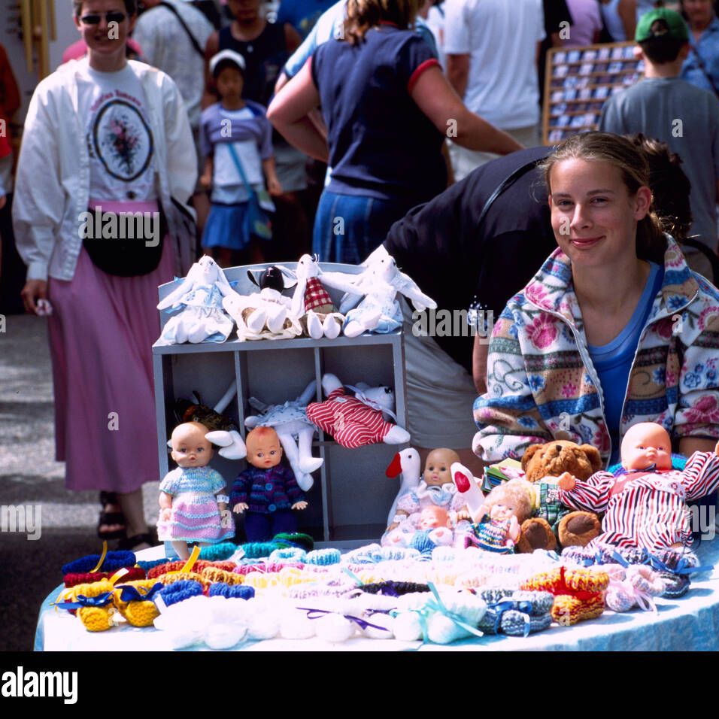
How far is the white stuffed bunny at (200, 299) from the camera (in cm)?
254.1
